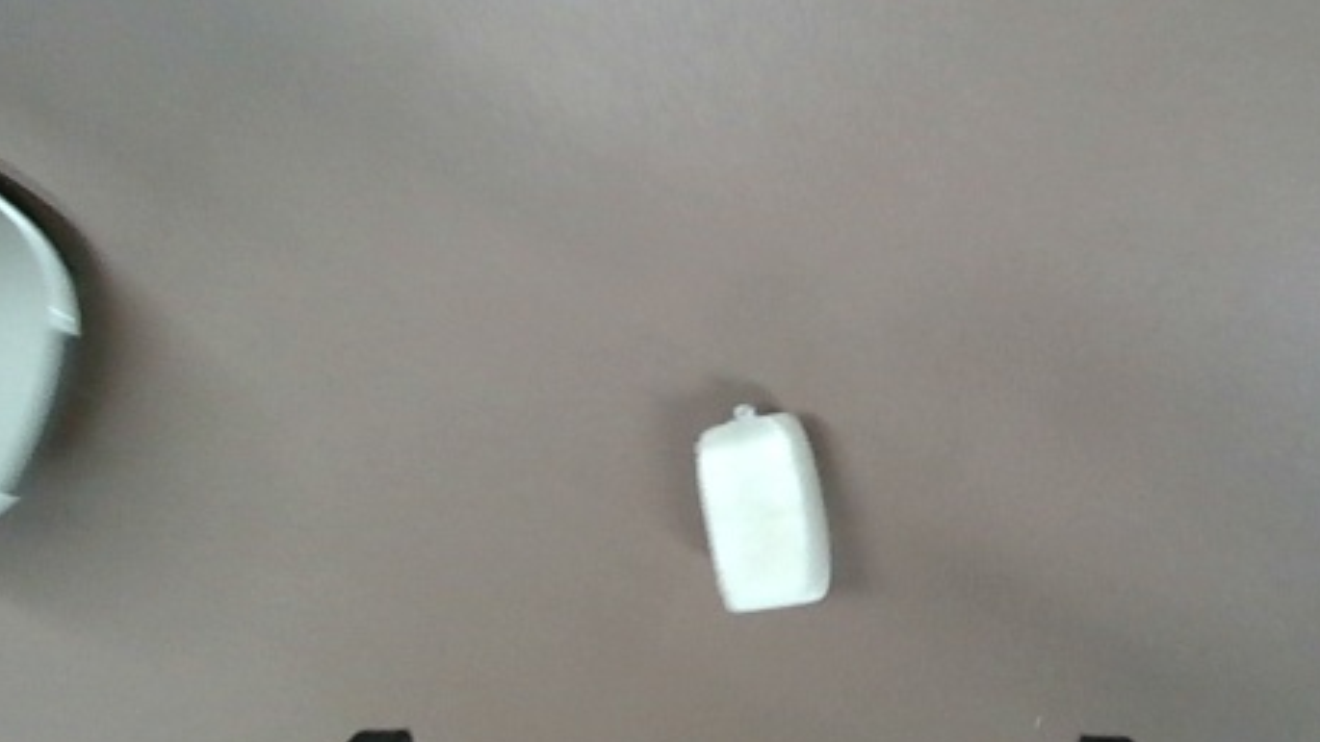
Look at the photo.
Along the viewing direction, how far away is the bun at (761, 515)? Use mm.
In this image, the depth of the bun at (761, 515) is roughly 366 millimetres.
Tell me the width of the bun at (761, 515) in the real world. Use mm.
The bun at (761, 515) is roughly 40 millimetres across.
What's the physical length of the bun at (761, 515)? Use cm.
The longest visible dimension of the bun at (761, 515) is 6.8 centimetres.
